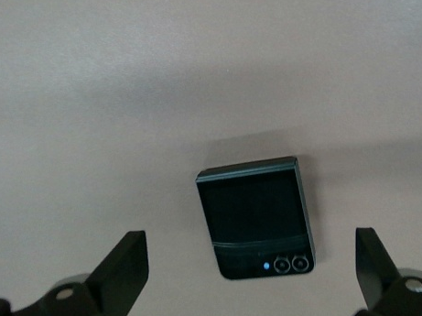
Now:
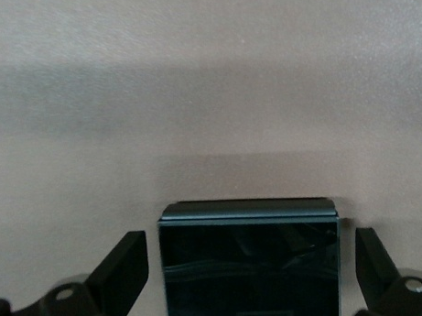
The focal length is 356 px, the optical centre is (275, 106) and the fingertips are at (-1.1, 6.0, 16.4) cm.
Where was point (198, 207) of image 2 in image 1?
[217, 170]
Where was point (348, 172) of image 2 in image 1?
[305, 139]
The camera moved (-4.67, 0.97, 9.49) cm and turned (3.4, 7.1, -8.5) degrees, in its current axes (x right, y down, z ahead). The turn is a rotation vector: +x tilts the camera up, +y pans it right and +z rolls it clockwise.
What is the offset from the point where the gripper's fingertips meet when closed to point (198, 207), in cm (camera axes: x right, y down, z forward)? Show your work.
Same point in image 1: (217, 170)
Lens distortion: small
Without the rotation = (217, 170) rotated by (-3.4, -7.1, 8.5) degrees = (159, 181)
Disparity in x = 159 - 198 = -39 px
Pixels from centre = 159 - 275 = -116 px
Depth = (focal length * move right - pixels from centre * move ahead) / disparity = (356 * (-4.67) - (-116) * 9.49) / (-39) = (-1662.52 - (-1100.84)) / (-39) = -561.68 / (-39) = 14.4 cm
Right of the camera = (x - centre x) * depth / focal length = (198 - 275) * 14.4 / 356 = -3.1 cm
Down from the camera = (y - centre y) * depth / focal length = (207 - 106) * 14.4 / 356 = 4.1 cm
From the fingertips = (right, down, depth) - fingertips = (-3.1, 4.1, 14.4) - (-1.1, 6.0, 16.4) = (-2.0, -1.9, -2.0) cm
If I closed now, would that point be between the fingertips? no
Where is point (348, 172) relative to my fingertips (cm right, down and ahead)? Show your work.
Same point in image 1: (305, 139)
Lens distortion: small
Without the rotation = (305, 139) rotated by (-3.4, -7.1, 8.5) degrees = (254, 161)
Disparity in x = 254 - 348 = -94 px
Pixels from centre = 254 - 275 = -21 px
Depth = (focal length * move right - pixels from centre * move ahead) / disparity = (356 * (-4.67) - (-21) * 9.49) / (-94) = (-1662.52 - (-199.29)) / (-94) = -1463.23 / (-94) = 15.6 cm
Right of the camera = (x - centre x) * depth / focal length = (348 - 275) * 15.6 / 356 = 3.2 cm
Down from the camera = (y - centre y) * depth / focal length = (172 - 106) * 15.6 / 356 = 2.9 cm
From the fingertips = (right, down, depth) - fingertips = (3.2, 2.9, 15.6) - (-1.1, 6.0, 16.4) = (4.3, -3.1, -0.8) cm
If I closed now, would that point be between the fingertips? no
